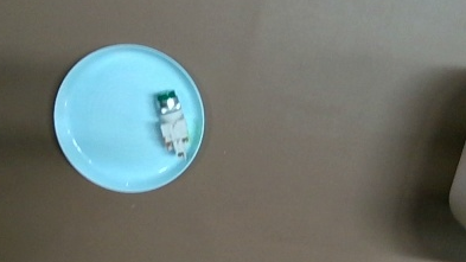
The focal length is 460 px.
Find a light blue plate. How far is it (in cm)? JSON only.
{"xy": [107, 109], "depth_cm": 57.3}
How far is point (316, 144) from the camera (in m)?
0.58
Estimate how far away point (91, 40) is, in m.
0.56
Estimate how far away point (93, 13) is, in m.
0.55
